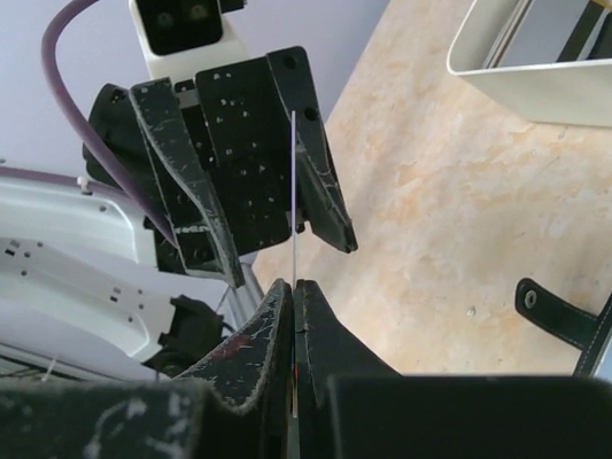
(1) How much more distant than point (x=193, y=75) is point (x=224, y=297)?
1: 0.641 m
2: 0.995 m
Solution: 1: 0.641 m
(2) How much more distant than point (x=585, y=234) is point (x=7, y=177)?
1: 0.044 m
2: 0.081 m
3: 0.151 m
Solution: 2: 0.081 m
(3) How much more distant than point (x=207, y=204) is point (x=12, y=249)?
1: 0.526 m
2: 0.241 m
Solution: 2: 0.241 m
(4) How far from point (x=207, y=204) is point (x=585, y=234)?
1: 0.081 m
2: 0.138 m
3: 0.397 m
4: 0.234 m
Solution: 4: 0.234 m
